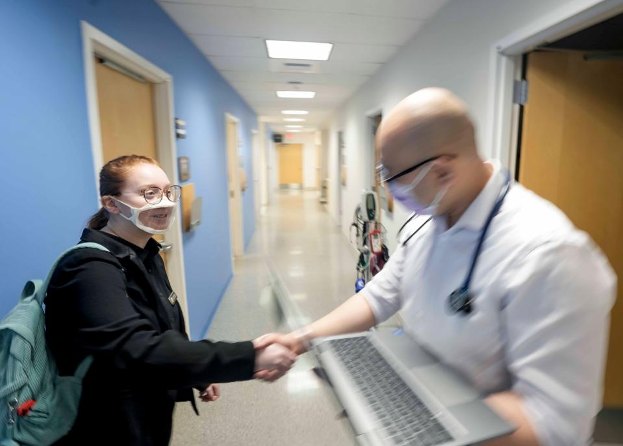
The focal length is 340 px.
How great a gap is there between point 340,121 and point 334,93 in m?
1.39

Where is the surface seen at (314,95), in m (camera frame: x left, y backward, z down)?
(-0.05, -5.73, -2.14)

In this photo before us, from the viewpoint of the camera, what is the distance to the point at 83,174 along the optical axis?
1399 mm

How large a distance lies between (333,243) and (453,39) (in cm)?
419

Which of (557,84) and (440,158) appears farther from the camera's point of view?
(557,84)

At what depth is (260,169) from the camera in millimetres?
9383

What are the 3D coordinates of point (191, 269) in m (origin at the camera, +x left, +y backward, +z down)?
(0.97, -2.78, 0.38)

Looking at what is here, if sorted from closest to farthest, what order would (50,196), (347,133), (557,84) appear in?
(50,196) → (557,84) → (347,133)

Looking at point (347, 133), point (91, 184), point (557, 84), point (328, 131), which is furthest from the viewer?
point (328, 131)

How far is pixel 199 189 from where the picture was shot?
3076 mm

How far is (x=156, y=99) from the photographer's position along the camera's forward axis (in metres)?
2.34

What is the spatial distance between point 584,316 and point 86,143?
1.71 metres

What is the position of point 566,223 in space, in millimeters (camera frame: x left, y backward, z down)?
(-514, -688, 1)

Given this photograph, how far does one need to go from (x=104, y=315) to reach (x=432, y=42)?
2.79 metres

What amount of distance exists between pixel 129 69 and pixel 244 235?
4048 millimetres

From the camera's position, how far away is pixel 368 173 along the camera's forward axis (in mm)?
4844

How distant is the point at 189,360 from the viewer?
0.91m

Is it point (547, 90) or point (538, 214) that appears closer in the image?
point (538, 214)

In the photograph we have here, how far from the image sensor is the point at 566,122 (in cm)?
179

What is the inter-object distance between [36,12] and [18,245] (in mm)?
786

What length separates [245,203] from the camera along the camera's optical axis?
6105mm

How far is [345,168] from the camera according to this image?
6.42 meters

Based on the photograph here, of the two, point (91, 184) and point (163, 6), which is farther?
point (163, 6)
